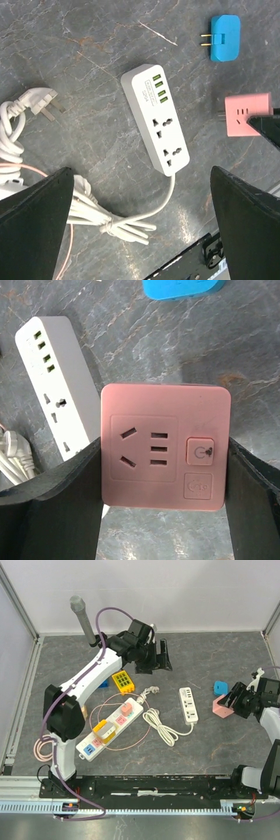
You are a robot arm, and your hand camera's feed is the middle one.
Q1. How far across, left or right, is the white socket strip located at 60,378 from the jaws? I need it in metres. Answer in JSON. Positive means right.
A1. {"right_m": -0.092}

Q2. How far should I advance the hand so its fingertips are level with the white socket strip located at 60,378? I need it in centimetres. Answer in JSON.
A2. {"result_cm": 8.9}

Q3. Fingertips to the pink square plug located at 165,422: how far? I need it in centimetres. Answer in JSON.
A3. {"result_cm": 3.1}

